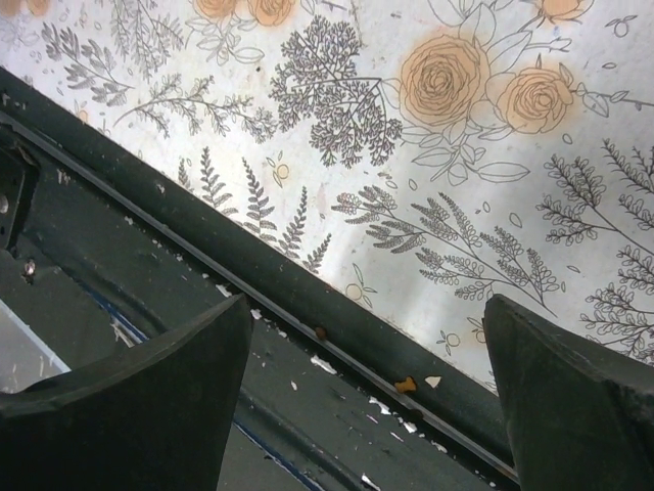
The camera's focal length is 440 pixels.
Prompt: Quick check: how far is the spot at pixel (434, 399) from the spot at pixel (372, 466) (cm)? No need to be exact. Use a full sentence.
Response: The straight-line distance between the spot at pixel (434, 399) and the spot at pixel (372, 466) is 4 centimeters.

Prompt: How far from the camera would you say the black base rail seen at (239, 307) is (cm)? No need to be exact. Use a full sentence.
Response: Measured from the camera, the black base rail seen at (239, 307) is 14 centimeters away.

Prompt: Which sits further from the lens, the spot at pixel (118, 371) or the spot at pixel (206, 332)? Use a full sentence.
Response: Of the spot at pixel (206, 332) and the spot at pixel (118, 371), the one with the larger depth is the spot at pixel (206, 332).

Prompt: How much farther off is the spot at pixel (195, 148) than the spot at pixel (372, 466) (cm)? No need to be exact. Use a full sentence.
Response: Measured from the camera, the spot at pixel (195, 148) sits behind the spot at pixel (372, 466) by 6 centimeters.

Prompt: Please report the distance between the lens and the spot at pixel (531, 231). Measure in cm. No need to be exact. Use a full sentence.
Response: From the viewpoint of this photo, the spot at pixel (531, 231) is 17 centimeters away.

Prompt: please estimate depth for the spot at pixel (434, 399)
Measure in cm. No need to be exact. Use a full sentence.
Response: From where the picture was taken, the spot at pixel (434, 399) is about 21 centimeters away.

